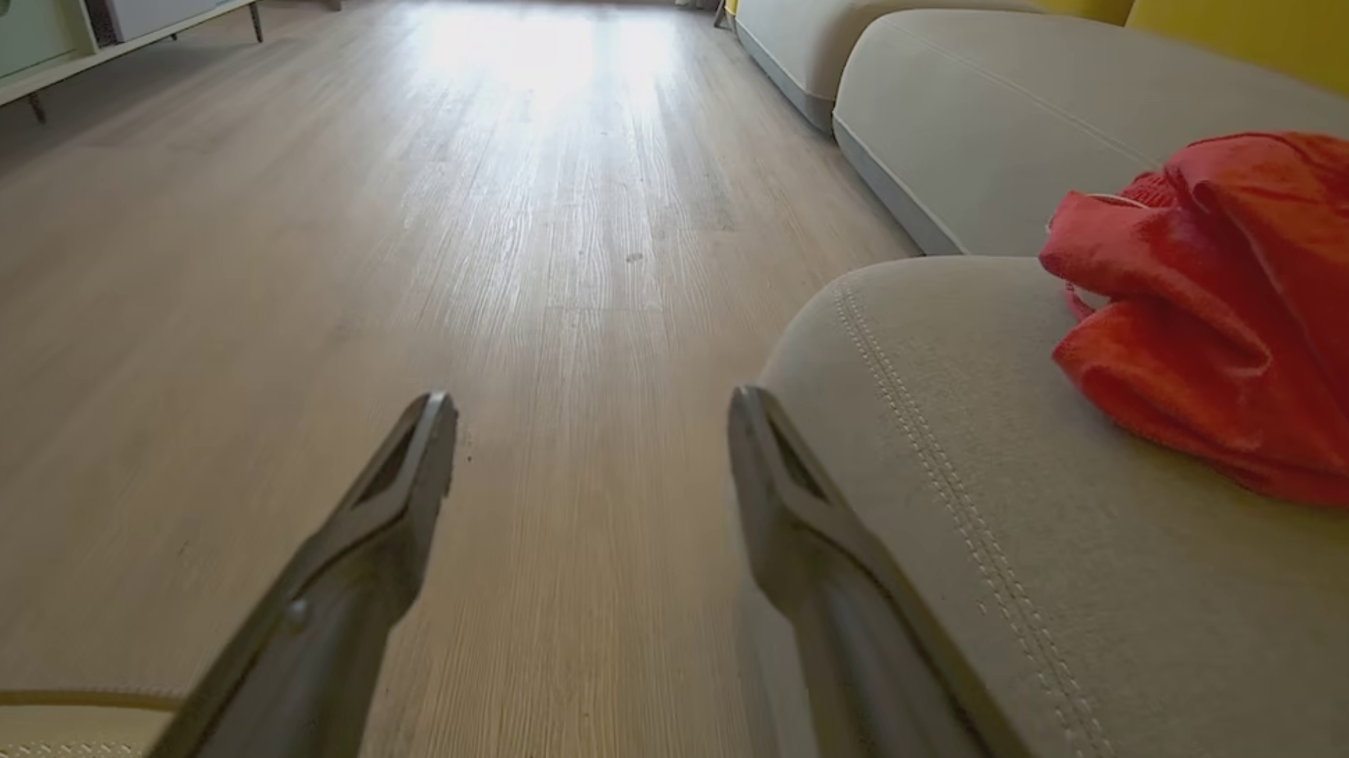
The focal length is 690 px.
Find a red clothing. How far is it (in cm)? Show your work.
Location: (1274, 350)
Endpoints: (1258, 133), (1258, 490)
Span in pixels = 490 - 133 = 357 px
Actual span ≈ 14.1 cm
Depth = focal length * actual span / span in pixels = 690 * 14.1 / 357 = 27.3 cm
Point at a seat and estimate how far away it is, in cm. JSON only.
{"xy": [1206, 630], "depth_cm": 21.8}
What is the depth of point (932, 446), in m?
0.32
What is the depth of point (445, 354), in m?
0.94
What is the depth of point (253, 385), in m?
0.87
